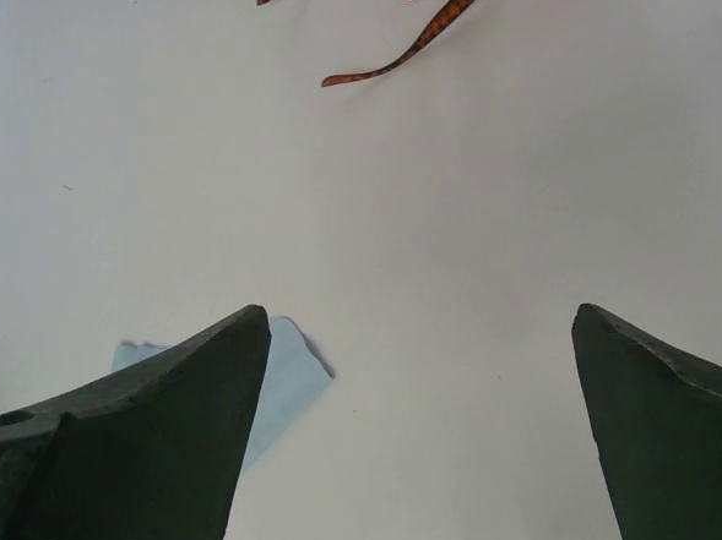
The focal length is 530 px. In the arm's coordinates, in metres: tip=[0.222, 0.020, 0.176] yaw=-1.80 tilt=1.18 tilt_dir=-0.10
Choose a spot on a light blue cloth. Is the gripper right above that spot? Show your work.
Light blue cloth: at (297, 378)
Going straight down, the gripper lands at: (507, 357)
Offset right in the image ≈ -0.139 m
Offset up in the image ≈ -0.011 m
Image right, in the arm's axes = (cos(yaw), sin(yaw)) = (cos(-1.80), sin(-1.80)) = (-0.227, -0.974)
Image up, in the arm's axes = (-sin(yaw), cos(yaw)) = (0.974, -0.227)
Move = offset right · image right + offset up · image up = -0.139 · (-0.227, -0.974) + (-0.011) · (0.974, -0.227) = (0.021, 0.138) m
New position = tip + move = (0.222, 0.020) + (0.021, 0.138) = (0.243, 0.158) m
Length of the move = √(0.021² + 0.138²) = 0.140 m
Lined up (within 0.02 m)? 0.140 ≥ 0.02, so no
